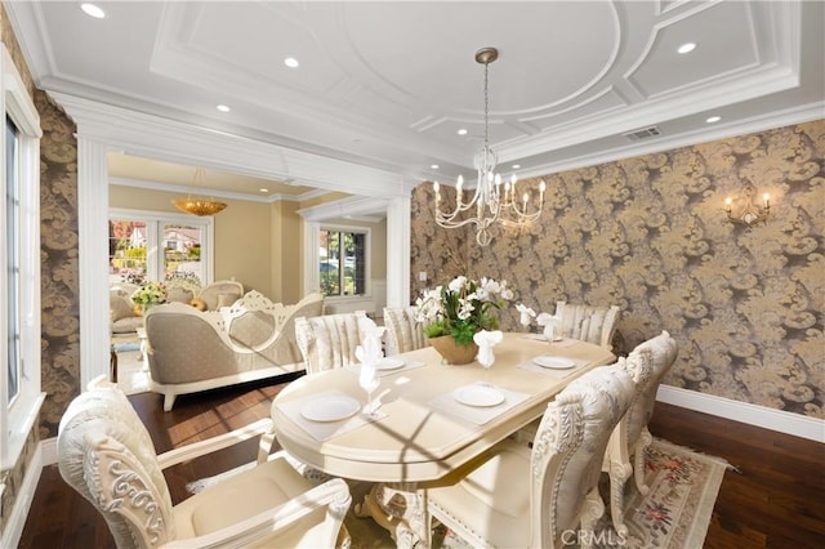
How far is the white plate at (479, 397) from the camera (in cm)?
156.2
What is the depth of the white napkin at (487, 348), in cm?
172.8
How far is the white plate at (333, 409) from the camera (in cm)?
143.2
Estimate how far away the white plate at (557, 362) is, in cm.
208.7
